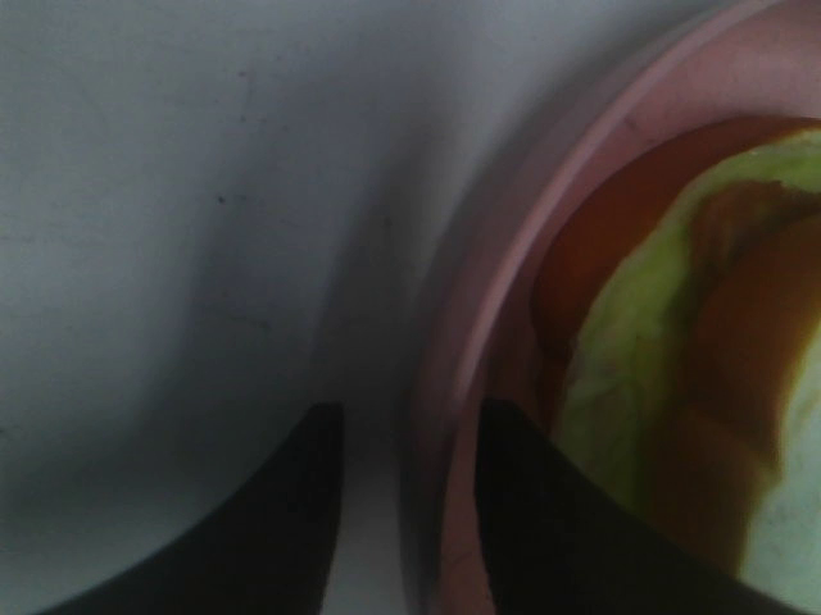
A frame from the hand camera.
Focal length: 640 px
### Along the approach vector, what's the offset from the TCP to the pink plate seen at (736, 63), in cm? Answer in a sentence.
The forward offset of the pink plate from the gripper's fingertips along the tool axis is 4.4 cm.

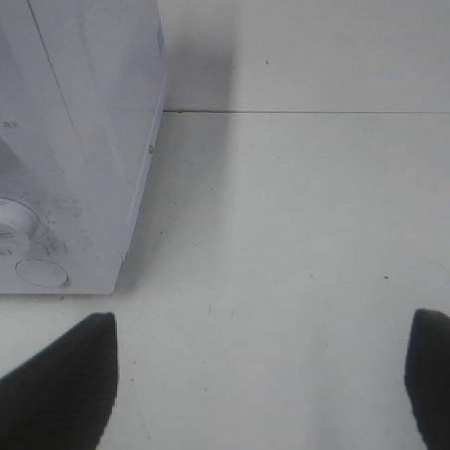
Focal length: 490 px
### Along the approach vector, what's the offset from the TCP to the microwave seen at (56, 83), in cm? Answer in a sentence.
The forward offset of the microwave from the gripper's fingertips along the tool axis is 18.4 cm.

